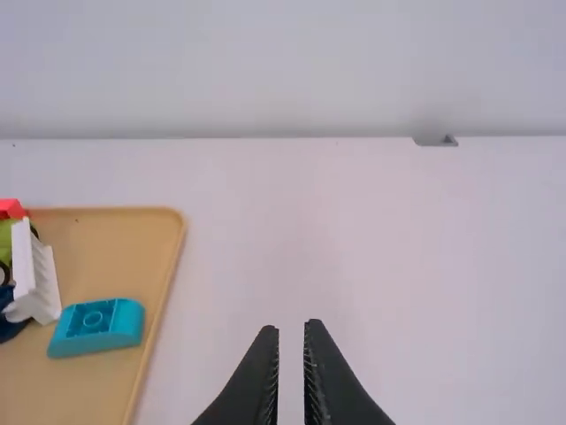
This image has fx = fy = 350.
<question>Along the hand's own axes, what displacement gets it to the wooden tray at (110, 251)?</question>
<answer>Left by 17.8 cm, then down by 10.9 cm, then forward by 21.9 cm</answer>
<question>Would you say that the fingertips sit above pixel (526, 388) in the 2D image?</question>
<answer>Yes</answer>
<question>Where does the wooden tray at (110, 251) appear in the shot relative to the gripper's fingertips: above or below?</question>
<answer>Above</answer>
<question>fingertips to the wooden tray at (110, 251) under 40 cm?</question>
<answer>Yes</answer>
